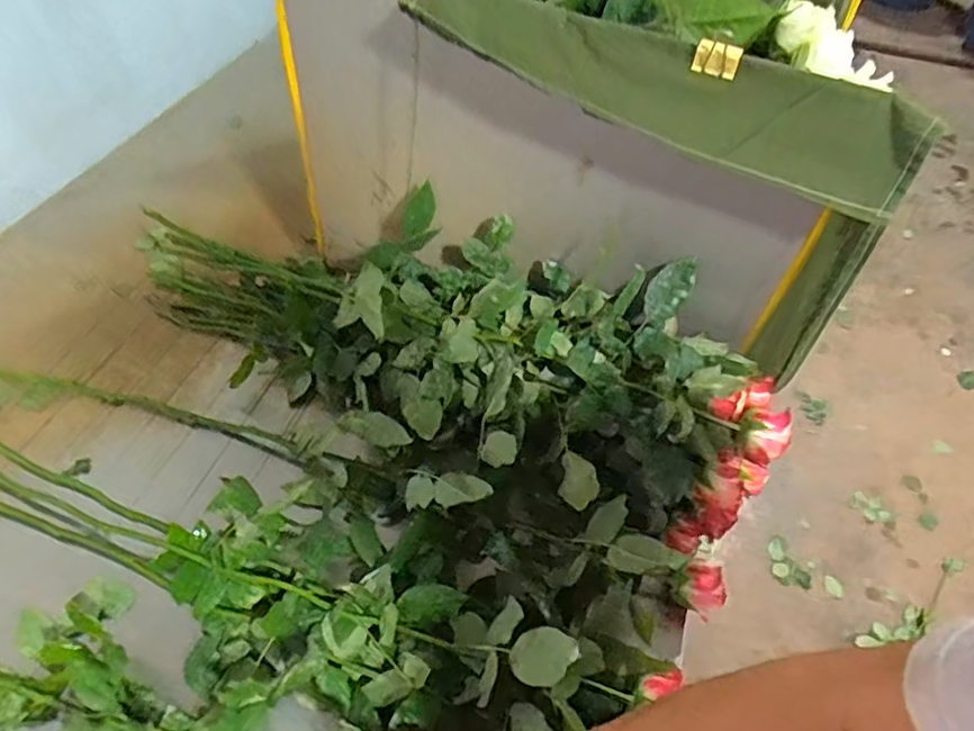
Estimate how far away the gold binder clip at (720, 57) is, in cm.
49.9
